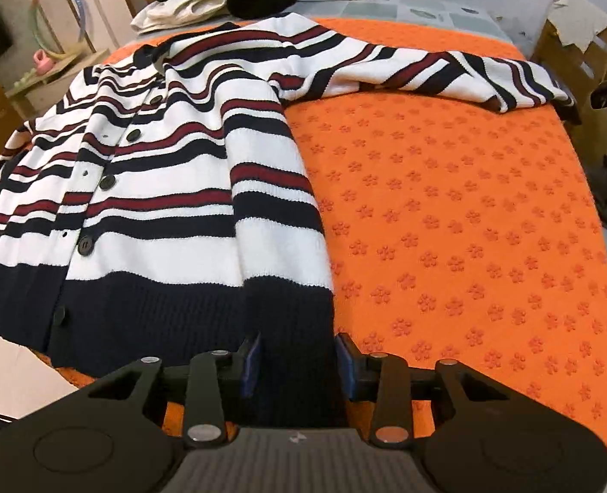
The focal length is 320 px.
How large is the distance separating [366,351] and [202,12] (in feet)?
2.130

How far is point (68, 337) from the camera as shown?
7.09 inches

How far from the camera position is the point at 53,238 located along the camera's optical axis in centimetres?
22.9

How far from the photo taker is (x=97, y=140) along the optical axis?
0.938ft

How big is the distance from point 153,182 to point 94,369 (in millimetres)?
158

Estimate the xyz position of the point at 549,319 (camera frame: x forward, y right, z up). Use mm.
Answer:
(155, 156, -43)

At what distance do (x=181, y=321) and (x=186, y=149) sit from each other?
15.7 centimetres

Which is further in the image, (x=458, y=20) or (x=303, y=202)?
(x=458, y=20)

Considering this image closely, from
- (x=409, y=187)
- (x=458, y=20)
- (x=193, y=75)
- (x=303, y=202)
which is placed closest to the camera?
(x=303, y=202)

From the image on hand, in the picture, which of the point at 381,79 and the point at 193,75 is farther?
the point at 193,75

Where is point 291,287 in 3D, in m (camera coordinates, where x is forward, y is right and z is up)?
(0.160, -0.006, -0.020)

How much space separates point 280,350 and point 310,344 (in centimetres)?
1.5

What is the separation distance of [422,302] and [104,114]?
0.382m

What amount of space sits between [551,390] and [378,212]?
163mm

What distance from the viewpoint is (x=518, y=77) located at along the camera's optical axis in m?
0.272

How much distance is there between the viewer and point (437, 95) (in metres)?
0.280

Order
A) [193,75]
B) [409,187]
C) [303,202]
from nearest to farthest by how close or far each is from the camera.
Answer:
[303,202], [409,187], [193,75]

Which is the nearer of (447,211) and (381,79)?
(447,211)

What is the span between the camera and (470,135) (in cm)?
24.7

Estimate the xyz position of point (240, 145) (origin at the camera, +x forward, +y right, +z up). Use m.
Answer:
(0.212, -0.043, 0.070)

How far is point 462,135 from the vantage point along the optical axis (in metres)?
0.248

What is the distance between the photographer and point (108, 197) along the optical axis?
9.55 inches

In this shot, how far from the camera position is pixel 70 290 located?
200 millimetres
